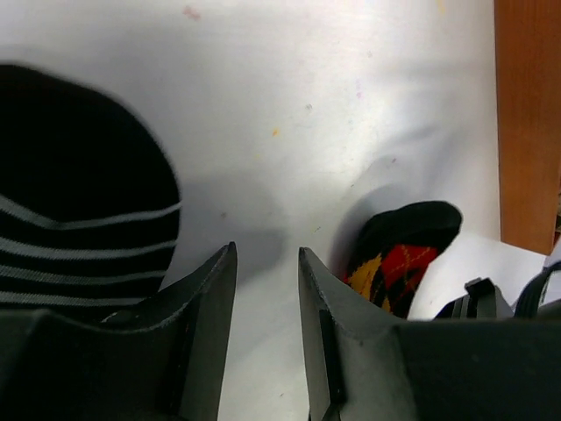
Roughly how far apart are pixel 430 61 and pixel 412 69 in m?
0.020

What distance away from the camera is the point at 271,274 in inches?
6.80

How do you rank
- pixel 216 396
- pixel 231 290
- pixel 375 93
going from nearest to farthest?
pixel 216 396, pixel 231 290, pixel 375 93

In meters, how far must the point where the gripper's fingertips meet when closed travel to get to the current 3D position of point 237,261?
0.015

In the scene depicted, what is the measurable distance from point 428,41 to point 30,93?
0.209 m

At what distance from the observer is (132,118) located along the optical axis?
0.104 metres

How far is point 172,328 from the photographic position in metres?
0.066

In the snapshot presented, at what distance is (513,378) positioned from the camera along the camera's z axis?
0.098 ft

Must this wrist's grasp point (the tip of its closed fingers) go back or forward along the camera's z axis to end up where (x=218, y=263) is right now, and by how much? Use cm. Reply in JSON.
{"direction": "back", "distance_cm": 3.1}

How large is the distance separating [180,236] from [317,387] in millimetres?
80

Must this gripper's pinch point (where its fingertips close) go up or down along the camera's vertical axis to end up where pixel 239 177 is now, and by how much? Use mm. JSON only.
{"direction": "up", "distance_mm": 33}

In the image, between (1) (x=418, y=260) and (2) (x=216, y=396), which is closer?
(2) (x=216, y=396)

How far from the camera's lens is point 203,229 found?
0.141 metres

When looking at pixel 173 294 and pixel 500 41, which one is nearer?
pixel 173 294

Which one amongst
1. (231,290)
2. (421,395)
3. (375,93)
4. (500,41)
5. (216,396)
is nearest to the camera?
(421,395)

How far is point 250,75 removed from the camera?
136 mm

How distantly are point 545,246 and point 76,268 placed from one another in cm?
42.8

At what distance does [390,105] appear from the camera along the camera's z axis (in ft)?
0.651

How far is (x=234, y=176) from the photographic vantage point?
0.473ft

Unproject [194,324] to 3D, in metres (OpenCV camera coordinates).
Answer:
(-0.020, 0.027, 0.082)

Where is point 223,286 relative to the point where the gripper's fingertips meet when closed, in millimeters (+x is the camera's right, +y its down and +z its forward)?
(-13, 8, -31)

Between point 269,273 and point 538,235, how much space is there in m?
0.332

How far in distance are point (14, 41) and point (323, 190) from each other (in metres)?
0.135

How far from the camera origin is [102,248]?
0.106 metres

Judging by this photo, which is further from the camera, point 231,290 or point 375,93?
point 375,93

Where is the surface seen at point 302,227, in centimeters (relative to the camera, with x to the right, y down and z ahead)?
(1.2, 0.8, 17.8)

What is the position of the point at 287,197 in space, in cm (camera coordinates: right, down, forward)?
(0.4, -0.7, 16.6)
